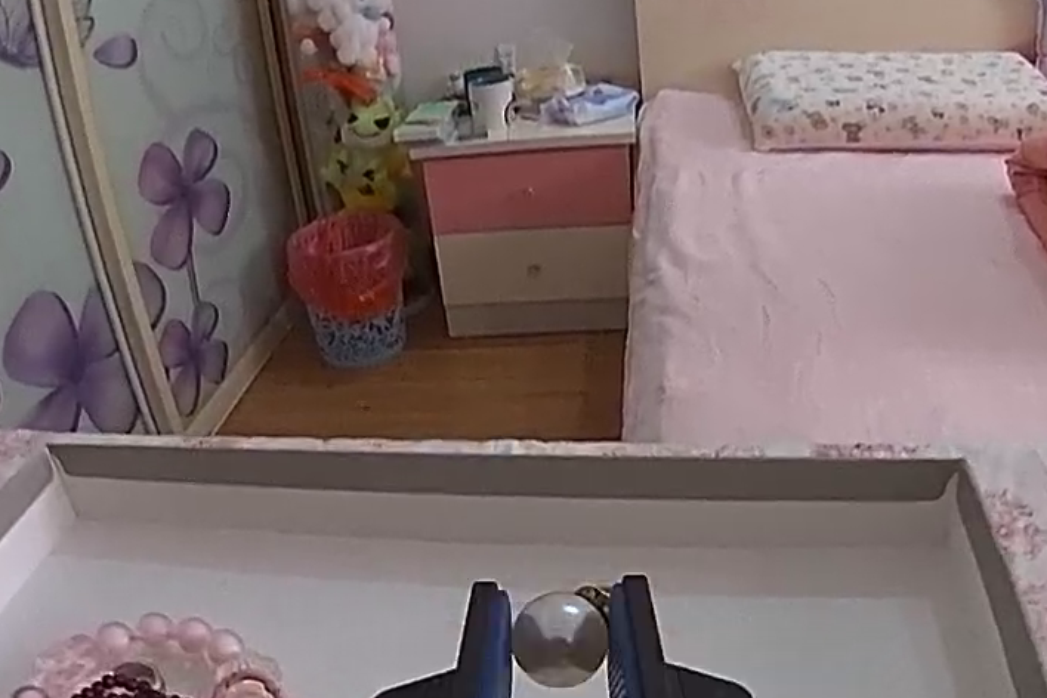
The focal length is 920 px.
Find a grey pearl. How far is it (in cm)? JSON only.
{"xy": [558, 636], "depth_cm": 12.0}
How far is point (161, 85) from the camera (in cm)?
159.7
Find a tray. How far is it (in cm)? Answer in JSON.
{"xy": [821, 583], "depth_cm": 26.0}
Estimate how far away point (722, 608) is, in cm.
25.8
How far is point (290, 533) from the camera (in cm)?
30.1
